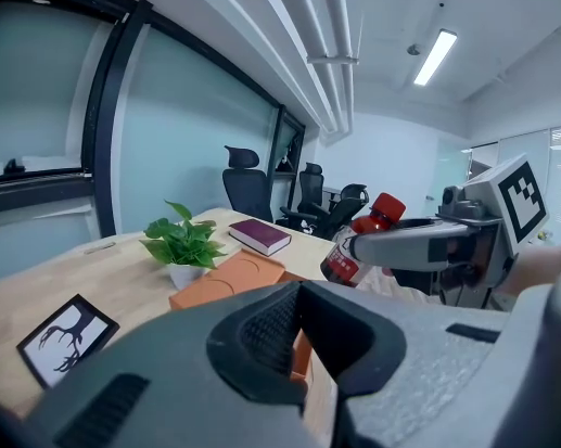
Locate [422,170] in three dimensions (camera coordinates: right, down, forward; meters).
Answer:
(3.040, -1.066, 2.643)

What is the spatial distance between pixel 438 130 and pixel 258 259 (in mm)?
4447

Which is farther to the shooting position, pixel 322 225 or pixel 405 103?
pixel 405 103

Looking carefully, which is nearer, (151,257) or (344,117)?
(151,257)

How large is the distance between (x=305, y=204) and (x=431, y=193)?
9.685 ft

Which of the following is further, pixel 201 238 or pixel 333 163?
pixel 333 163

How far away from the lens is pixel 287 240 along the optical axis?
69.6cm

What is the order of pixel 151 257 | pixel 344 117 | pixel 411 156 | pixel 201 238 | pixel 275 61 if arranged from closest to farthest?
1. pixel 201 238
2. pixel 151 257
3. pixel 275 61
4. pixel 344 117
5. pixel 411 156

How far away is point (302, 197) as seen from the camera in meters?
2.435

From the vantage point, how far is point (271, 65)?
90.2 centimetres

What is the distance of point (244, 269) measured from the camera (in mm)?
408

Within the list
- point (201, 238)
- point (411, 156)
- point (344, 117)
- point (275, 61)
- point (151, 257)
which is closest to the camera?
point (201, 238)

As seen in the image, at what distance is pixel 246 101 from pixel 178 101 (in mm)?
733

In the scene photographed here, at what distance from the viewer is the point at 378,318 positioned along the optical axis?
54mm

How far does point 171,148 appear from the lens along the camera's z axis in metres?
0.897

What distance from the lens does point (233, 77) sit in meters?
1.042

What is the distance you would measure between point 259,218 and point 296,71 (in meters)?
1.455

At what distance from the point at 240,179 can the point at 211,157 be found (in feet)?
1.207

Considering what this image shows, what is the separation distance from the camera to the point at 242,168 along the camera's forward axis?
1.170m

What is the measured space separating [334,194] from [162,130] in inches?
112.38

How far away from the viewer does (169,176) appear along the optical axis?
0.961m

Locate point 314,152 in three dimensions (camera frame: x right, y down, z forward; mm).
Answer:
(579, -1249, 2637)

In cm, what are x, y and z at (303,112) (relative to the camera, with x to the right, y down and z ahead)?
(28.5, -149.7, 187.4)
